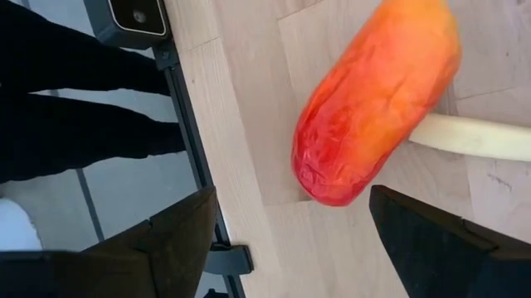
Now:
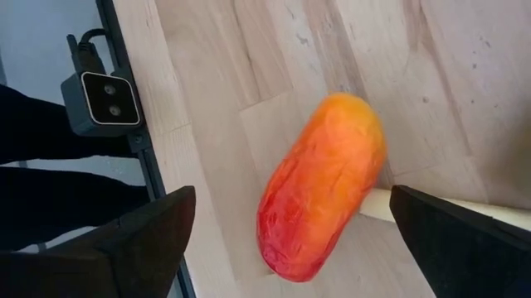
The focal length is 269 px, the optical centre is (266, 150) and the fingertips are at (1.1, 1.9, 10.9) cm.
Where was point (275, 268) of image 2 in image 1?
[311, 190]
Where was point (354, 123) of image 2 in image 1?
[427, 21]
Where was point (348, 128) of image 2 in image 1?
[417, 27]
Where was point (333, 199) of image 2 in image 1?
[389, 114]
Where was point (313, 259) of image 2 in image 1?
[355, 181]
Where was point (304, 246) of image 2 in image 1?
[348, 166]
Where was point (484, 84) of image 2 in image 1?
out of view
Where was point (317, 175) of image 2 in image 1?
[372, 85]
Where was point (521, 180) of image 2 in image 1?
out of view
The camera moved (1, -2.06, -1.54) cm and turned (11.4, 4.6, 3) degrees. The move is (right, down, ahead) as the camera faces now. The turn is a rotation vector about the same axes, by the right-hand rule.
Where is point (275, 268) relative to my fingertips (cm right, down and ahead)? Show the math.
Match in image 1: (311, 190)
Lens distortion: small
Without the rotation = (311, 190) rotated by (-11.4, -4.6, -3) degrees = (294, 244)
Disparity in y = 244 - 268 = -24 px
Pixels from centre = 244 - 150 = 94 px
Depth = (focal length * move down - pixels from centre * move ahead) / disparity = (269 * (-2.06) - 94 * (-1.54)) / (-24) = (-554.14 - (-144.76)) / (-24) = -409.38 / (-24) = 17.1 cm
Right of the camera = (x - centre x) * depth / focal length = (275 - 266) * 17.1 / 269 = 0.6 cm
Down from the camera = (y - centre y) * depth / focal length = (268 - 150) * 17.1 / 269 = 7.5 cm
Offset = (right, down, depth) - fingertips = (0.6, 7.5, 17.1) - (1.1, 1.9, 10.9) = (-0.5, 5.6, 6.2) cm
Is that point where the fingertips would close? no
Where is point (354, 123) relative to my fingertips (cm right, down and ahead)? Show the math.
Match in image 1: (427, 21)
Lens distortion: small
Without the rotation = (427, 21) rotated by (-11.4, -4.6, -3) degrees = (384, 79)
Disparity in y = 79 - 123 = -44 px
Pixels from centre = 79 - 150 = -71 px
Depth = (focal length * move down - pixels from centre * move ahead) / disparity = (269 * (-2.06) - (-71) * (-1.54)) / (-44) = (-554.14 - 109.34) / (-44) = -663.48 / (-44) = 15.1 cm
Right of the camera = (x - centre x) * depth / focal length = (354 - 266) * 15.1 / 269 = 4.9 cm
Down from the camera = (y - centre y) * depth / focal length = (123 - 150) * 15.1 / 269 = -1.5 cm
Offset = (right, down, depth) - fingertips = (4.9, -1.5, 15.1) - (1.1, 1.9, 10.9) = (3.8, -3.4, 4.2) cm
Is that point where the fingertips would close? no
